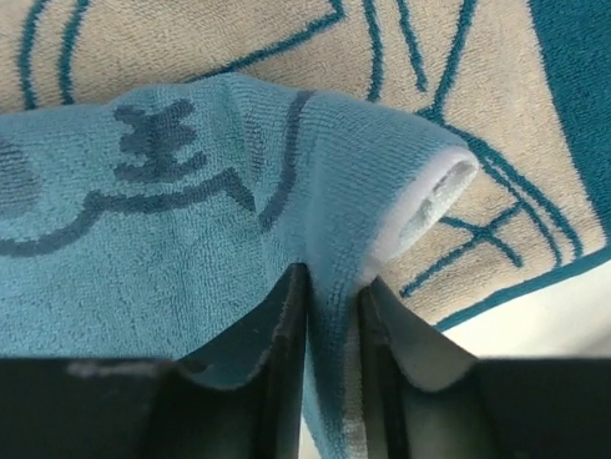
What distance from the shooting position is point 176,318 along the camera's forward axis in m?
0.18

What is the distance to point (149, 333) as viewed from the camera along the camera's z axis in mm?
183

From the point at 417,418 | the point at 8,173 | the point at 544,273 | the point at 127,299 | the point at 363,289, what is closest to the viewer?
the point at 417,418

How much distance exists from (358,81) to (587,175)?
10.7 centimetres

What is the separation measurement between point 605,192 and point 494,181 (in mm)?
50

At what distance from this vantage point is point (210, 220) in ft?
0.57

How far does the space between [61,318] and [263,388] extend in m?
0.12

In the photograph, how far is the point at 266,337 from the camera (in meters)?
0.09

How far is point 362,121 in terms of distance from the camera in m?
0.14

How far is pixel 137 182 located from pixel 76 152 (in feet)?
0.07

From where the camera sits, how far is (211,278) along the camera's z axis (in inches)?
7.16

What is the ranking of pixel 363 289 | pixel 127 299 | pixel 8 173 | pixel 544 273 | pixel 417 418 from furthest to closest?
1. pixel 544 273
2. pixel 127 299
3. pixel 8 173
4. pixel 363 289
5. pixel 417 418

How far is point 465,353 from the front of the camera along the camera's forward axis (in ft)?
0.27

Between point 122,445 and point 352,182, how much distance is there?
99mm

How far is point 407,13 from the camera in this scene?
0.18 m

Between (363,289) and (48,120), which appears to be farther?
(48,120)

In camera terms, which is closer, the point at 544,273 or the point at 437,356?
the point at 437,356

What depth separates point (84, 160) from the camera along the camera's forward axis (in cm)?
16.2

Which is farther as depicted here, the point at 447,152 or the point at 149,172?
the point at 149,172

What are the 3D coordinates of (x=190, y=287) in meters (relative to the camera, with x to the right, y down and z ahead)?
(-0.042, 0.021, 0.182)

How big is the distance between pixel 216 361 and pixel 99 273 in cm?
11.1

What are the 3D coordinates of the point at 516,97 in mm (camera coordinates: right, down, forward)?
(86, -53, 190)

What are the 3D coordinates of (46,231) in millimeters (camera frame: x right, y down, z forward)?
(-85, 1, 166)
